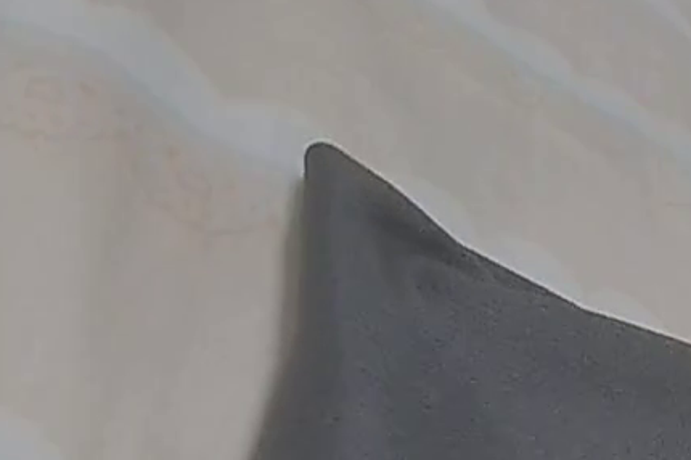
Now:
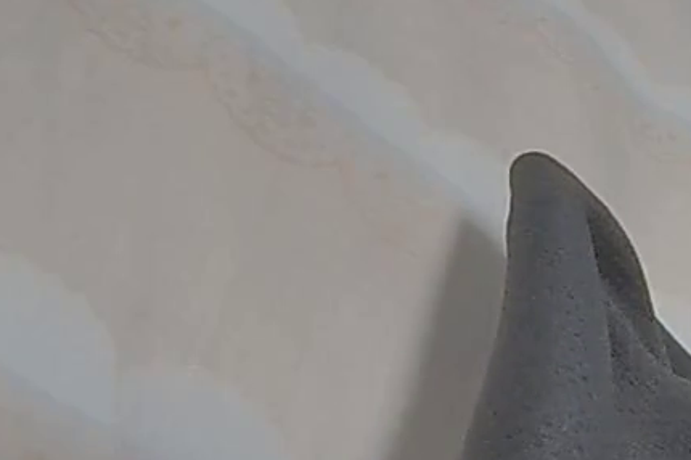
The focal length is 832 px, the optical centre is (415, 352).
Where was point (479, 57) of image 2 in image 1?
out of view
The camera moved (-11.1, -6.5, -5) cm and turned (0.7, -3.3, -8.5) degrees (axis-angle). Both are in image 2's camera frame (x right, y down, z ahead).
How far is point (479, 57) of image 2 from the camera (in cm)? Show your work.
Same point in image 1: out of view, so can't triangulate
Depth ≈ 17.8 cm
